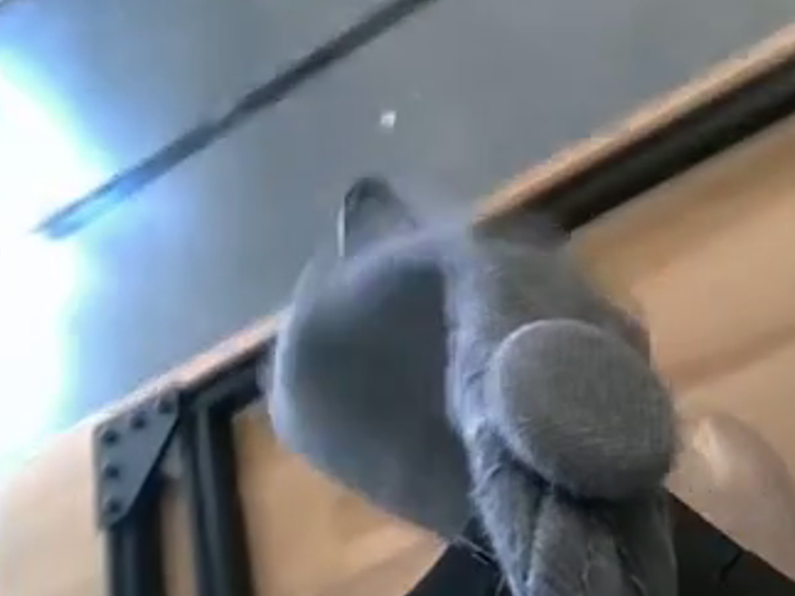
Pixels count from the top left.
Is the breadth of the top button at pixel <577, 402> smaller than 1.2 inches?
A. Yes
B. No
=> A
